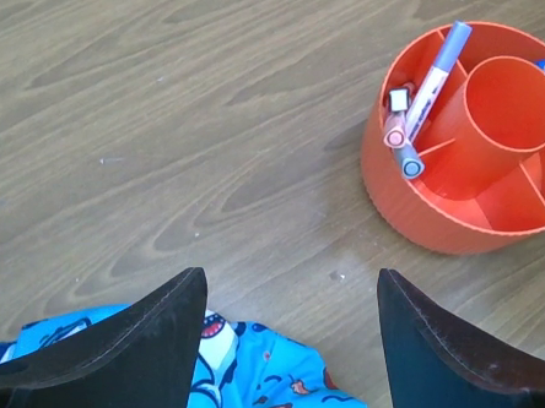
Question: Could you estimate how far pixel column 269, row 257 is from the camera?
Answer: 363 mm.

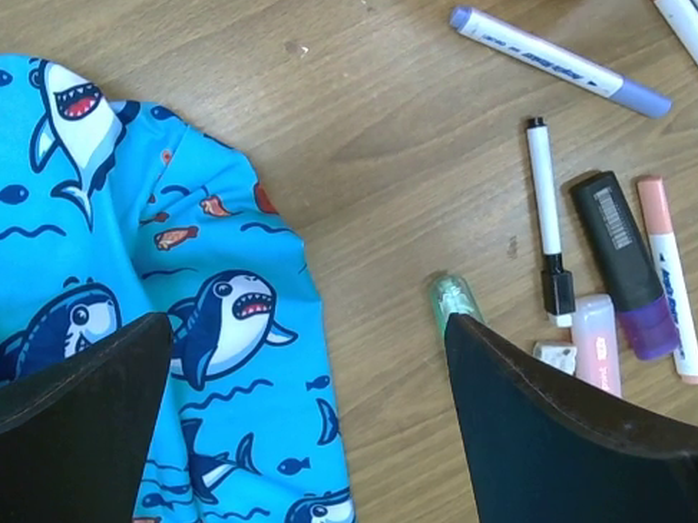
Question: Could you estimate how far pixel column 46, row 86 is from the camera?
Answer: 232 mm.

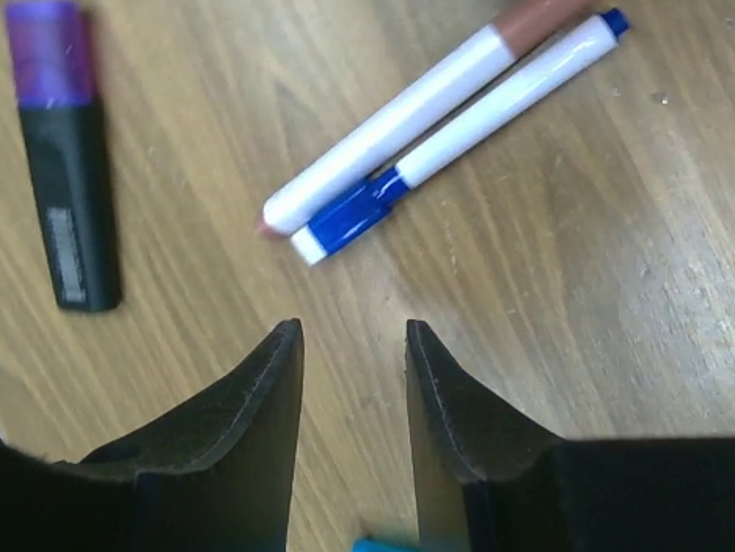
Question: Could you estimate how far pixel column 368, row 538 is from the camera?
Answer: 228 mm.

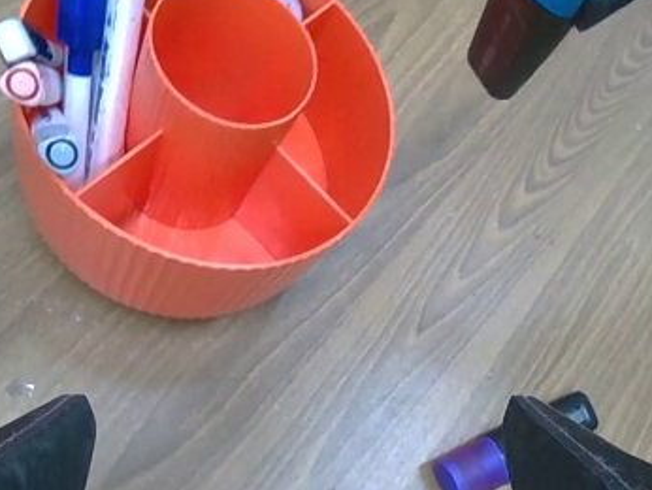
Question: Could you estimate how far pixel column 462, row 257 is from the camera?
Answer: 424 mm.

